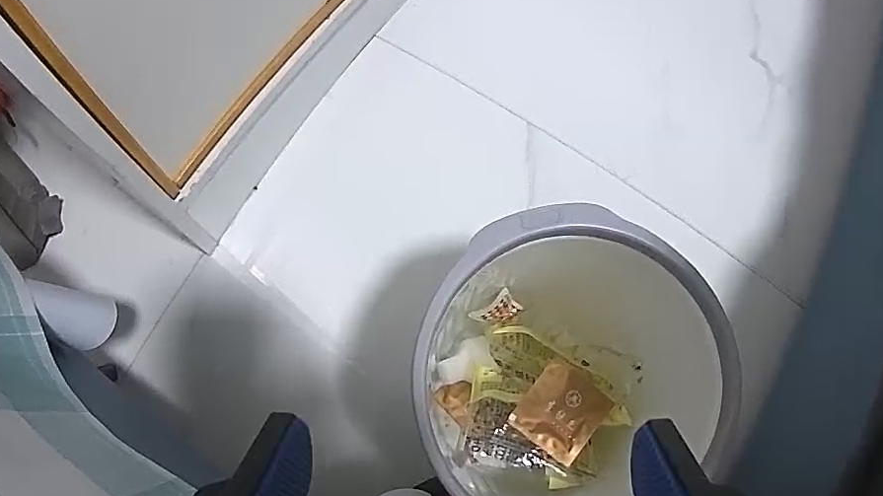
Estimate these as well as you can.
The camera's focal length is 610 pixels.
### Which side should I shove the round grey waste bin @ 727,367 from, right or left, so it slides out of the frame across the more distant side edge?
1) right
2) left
1

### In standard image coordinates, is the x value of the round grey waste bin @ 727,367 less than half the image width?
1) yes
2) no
2

